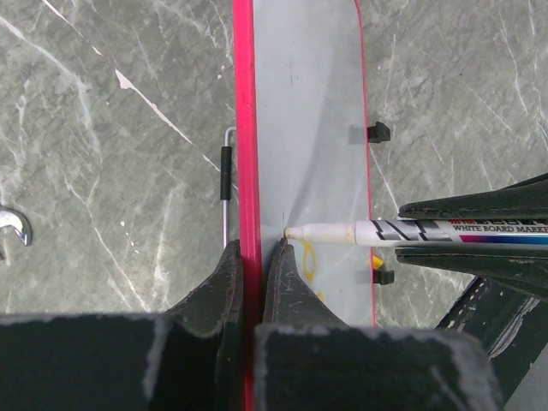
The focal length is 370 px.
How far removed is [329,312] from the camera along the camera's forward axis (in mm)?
80

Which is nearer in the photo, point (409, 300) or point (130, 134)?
point (130, 134)

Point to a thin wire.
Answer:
(225,167)

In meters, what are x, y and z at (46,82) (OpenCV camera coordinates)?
(-0.211, -0.114, 0.343)

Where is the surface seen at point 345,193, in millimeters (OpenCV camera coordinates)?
(51, -9, 262)

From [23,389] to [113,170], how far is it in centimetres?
35.0

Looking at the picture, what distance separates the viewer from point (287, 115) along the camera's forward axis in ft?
0.524

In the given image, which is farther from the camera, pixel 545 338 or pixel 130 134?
pixel 545 338

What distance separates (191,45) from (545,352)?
21.15 inches

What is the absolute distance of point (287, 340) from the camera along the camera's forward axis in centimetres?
3.2

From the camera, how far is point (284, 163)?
0.153m

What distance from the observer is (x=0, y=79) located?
33.6cm

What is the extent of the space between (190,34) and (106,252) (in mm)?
229

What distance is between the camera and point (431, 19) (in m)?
0.432

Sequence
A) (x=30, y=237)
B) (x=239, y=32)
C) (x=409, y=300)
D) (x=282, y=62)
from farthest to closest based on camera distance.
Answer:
(x=409, y=300), (x=30, y=237), (x=282, y=62), (x=239, y=32)

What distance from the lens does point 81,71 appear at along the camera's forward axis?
350 mm

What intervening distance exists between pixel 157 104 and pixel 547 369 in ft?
1.768

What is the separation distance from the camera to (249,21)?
0.128 meters
